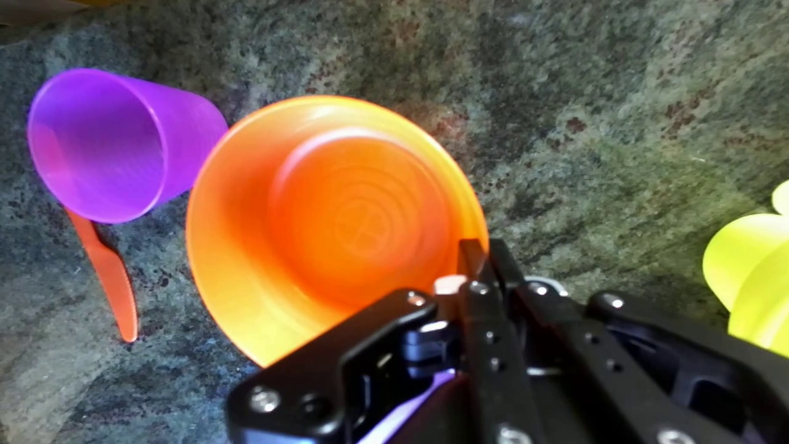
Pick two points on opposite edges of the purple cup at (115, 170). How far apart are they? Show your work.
Physical size ≈ 7.7 cm
Endpoints: (103, 222), (138, 79)
Size in the image = √((138 − 103)² + (222 − 79)²) = 147 px
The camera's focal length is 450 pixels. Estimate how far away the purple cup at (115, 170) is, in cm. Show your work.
Depth = focal length × physical size ÷ size in the image = 450 × 7.7 ÷ 147 = 23.6 cm
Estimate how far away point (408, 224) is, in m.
0.207
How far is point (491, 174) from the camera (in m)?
0.285
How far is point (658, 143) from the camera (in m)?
0.266
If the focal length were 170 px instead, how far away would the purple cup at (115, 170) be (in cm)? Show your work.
Depth = focal length × physical size ÷ size in the image = 170 × 7.7 ÷ 147 = 8.9 cm
